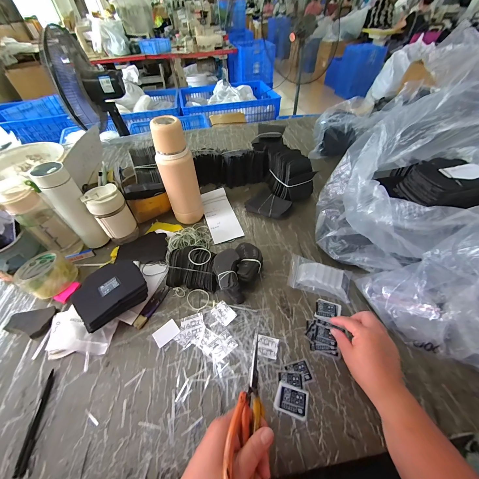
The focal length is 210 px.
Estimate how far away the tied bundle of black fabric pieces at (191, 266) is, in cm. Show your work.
Edge pixels: (165, 282), (217, 282)
Real size ≈ 12.4 cm
Apparent size = 217 − 165 = 52 px
Distance = focal length × real size / apparent size = 210 × 12.4 / 52 = 50.1 cm
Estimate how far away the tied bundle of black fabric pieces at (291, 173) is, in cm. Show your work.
Edge pixels: (292, 148), (292, 202)
Real size ≈ 17.7 cm
Apparent size = 202 − 148 = 54 px
Distance = focal length × real size / apparent size = 210 × 17.7 / 54 = 68.8 cm
